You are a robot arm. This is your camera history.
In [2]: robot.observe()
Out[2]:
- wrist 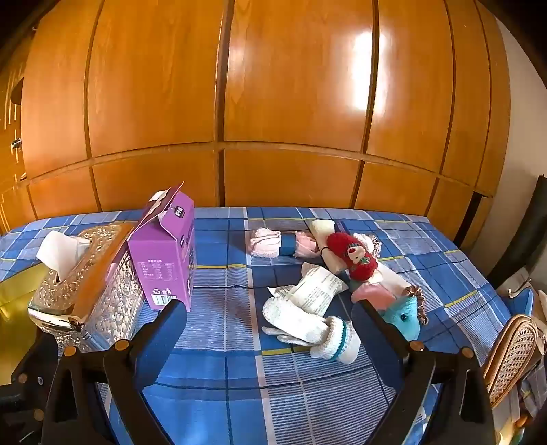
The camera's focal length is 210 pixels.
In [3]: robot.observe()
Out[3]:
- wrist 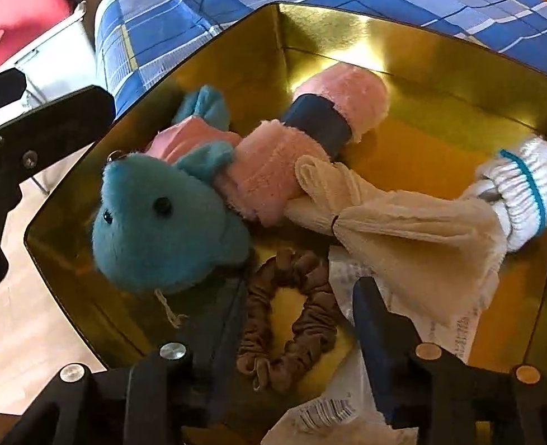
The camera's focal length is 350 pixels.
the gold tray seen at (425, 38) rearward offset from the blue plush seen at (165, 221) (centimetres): 6
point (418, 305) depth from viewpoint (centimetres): 12
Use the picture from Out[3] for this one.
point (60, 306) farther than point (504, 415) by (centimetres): 9
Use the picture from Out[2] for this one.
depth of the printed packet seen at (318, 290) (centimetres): 28
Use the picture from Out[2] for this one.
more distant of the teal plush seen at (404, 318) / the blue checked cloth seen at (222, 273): blue checked cloth
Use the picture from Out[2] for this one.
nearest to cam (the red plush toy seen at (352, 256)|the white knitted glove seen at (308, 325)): white knitted glove
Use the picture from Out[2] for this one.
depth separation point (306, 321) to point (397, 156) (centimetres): 32
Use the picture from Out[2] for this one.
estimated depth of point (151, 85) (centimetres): 34
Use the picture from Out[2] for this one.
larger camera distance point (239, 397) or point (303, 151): point (303, 151)
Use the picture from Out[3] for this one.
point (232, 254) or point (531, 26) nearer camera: point (232, 254)
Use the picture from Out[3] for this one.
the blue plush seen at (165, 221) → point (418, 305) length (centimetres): 11
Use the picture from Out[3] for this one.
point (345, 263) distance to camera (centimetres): 15
